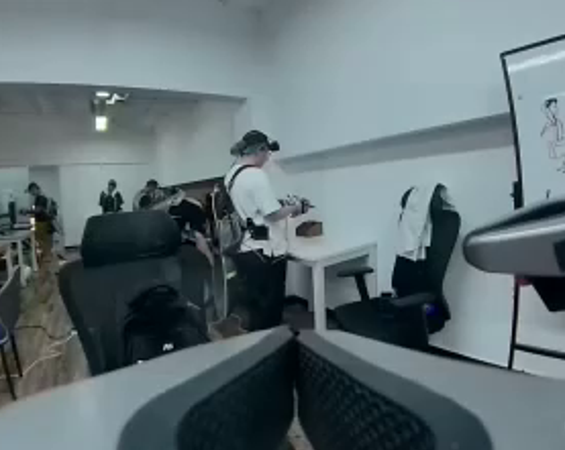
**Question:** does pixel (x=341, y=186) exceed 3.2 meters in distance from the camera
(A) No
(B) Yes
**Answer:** (A)

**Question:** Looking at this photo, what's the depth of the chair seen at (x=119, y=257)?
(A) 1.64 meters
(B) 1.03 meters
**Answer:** (B)

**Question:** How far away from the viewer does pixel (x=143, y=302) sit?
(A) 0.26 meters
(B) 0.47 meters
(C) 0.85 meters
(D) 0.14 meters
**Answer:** (C)

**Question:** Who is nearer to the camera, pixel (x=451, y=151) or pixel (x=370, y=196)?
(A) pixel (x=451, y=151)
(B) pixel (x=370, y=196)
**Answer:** (A)

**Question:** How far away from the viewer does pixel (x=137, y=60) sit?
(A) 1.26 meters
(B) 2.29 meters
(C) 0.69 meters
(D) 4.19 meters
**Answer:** (B)

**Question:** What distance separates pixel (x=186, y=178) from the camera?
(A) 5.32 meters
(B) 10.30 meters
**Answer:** (A)

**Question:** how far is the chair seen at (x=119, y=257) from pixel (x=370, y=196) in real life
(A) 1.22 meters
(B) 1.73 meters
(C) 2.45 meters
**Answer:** (B)

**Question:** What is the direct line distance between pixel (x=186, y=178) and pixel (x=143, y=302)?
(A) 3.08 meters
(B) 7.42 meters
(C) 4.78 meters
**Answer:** (C)

